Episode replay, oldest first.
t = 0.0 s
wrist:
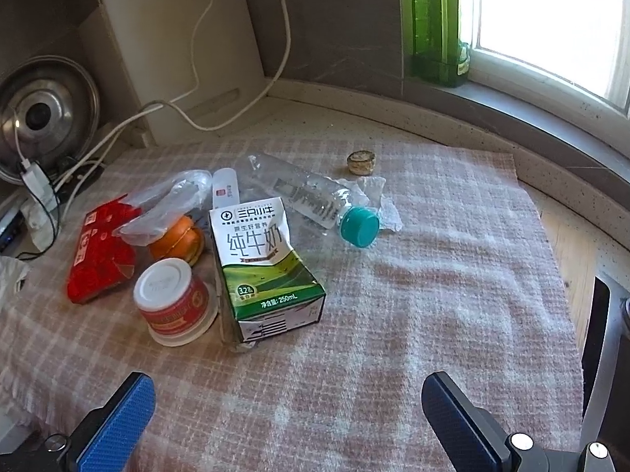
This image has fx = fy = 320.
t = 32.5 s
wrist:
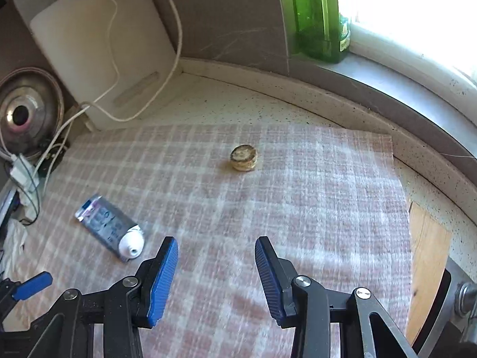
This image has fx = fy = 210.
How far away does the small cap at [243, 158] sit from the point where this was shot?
0.260 meters

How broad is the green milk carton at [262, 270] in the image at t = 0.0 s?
0.060 meters

